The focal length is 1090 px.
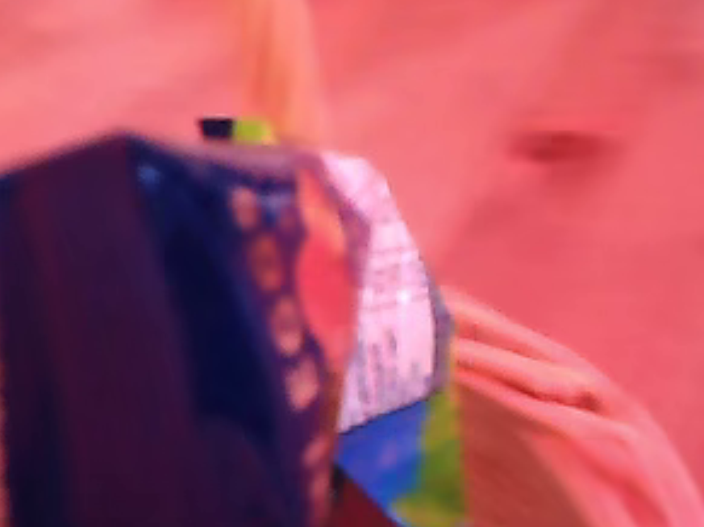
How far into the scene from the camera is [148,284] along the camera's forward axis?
0.066 m

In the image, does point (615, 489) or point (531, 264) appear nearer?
point (615, 489)

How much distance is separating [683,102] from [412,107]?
11.0 centimetres

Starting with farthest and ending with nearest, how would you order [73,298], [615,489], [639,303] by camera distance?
[639,303], [615,489], [73,298]

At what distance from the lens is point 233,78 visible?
51.9cm

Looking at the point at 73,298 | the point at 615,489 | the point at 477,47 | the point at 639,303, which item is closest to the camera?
the point at 73,298

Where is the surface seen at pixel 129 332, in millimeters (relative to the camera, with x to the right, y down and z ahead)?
(-13, 4, 65)

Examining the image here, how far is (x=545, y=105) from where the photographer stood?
1.539 ft

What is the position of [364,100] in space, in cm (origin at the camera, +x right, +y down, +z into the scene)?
(0.5, -7.3, 48.9)

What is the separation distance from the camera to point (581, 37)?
0.503 meters

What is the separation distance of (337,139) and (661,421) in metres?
0.193

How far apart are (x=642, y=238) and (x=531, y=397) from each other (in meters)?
0.213

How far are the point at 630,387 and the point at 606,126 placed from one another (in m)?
0.139

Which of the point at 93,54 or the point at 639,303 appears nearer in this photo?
the point at 639,303

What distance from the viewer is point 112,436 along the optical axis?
65 mm

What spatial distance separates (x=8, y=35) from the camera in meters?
0.584

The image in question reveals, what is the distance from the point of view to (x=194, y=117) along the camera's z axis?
49.8 centimetres

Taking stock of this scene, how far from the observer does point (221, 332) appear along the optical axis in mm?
69

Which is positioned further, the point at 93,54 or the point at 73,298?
the point at 93,54

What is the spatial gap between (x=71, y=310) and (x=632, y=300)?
0.333 meters

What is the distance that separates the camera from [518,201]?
1.392 ft

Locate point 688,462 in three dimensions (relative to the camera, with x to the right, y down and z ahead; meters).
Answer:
(0.097, 0.058, 0.329)
